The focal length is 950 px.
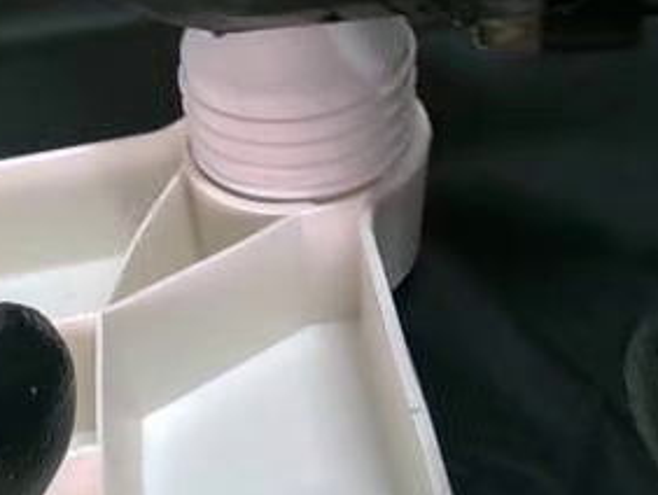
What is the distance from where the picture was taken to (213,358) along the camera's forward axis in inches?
8.12

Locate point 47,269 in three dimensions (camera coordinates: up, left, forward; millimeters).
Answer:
(-6, 73, 242)

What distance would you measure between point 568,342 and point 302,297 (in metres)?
0.06

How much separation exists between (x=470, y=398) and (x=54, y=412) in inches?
5.32

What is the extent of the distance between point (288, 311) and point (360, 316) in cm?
1.6

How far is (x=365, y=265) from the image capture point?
20.5 cm

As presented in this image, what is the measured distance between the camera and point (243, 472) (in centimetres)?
19.1

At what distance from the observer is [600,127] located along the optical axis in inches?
11.15

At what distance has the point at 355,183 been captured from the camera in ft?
0.68

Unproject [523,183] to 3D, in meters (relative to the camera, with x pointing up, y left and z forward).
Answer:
(0.018, -0.053, 0.266)

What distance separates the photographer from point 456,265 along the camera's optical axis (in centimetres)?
24.3

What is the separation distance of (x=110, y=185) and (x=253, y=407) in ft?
0.23

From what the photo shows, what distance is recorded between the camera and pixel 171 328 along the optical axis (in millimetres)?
198

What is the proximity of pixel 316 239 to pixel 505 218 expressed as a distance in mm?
68

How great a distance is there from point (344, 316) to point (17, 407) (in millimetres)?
135

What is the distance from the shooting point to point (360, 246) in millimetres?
208

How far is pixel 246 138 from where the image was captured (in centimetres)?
20.4

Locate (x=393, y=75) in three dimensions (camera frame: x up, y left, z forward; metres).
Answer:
(0.036, -0.013, 0.202)
